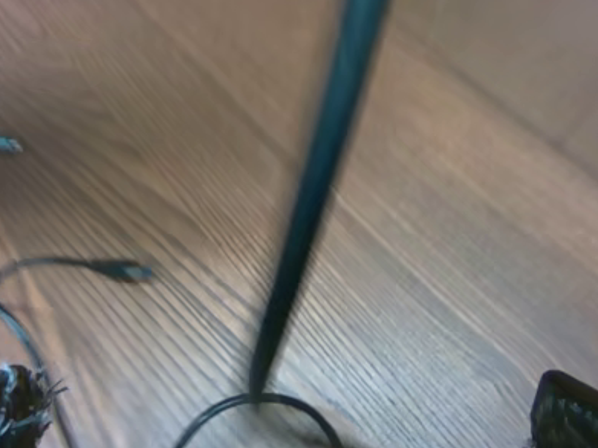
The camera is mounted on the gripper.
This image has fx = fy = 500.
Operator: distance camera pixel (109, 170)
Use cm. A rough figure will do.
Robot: 40
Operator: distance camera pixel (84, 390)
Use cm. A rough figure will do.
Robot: 33
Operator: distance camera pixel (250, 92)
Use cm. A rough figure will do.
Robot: 43
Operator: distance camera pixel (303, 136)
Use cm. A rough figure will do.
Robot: 41
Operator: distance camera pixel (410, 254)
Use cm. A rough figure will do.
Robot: 36
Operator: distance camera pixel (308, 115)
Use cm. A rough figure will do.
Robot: 42
